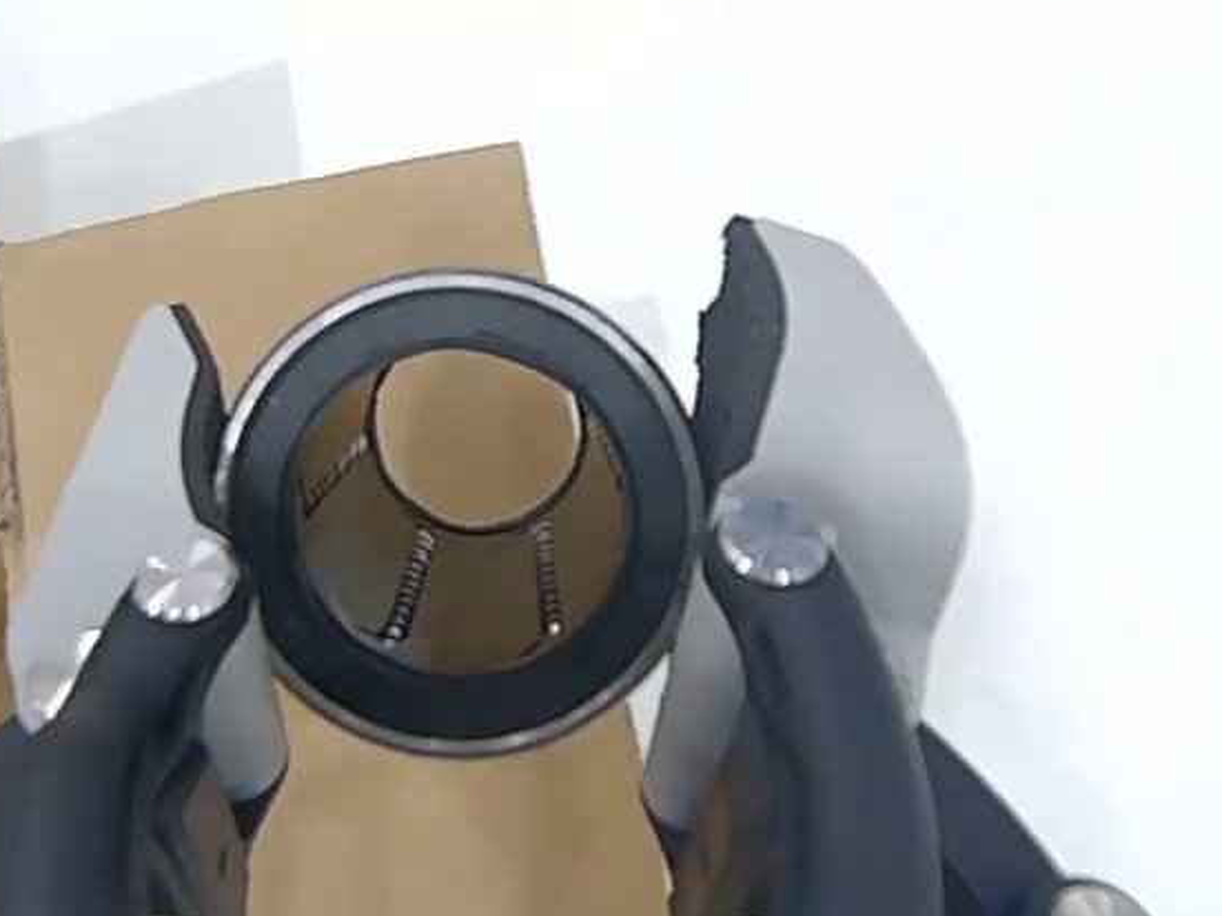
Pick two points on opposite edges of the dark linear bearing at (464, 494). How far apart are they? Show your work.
Actual span ≈ 5.0 cm
Opposite edges: (385, 283), (555, 737)
Apparent span = √((555 - 385)² + (737 - 283)²) = 485 px
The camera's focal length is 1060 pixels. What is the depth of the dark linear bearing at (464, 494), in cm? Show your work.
Distance = focal length × actual span / apparent span = 1060 × 5.0 / 485 = 10.9 cm
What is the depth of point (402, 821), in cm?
19.4
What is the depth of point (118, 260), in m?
0.228
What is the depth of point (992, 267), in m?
0.336
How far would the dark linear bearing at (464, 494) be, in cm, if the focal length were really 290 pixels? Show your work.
Distance = focal length × actual span / apparent span = 290 × 5.0 / 485 = 3.0 cm
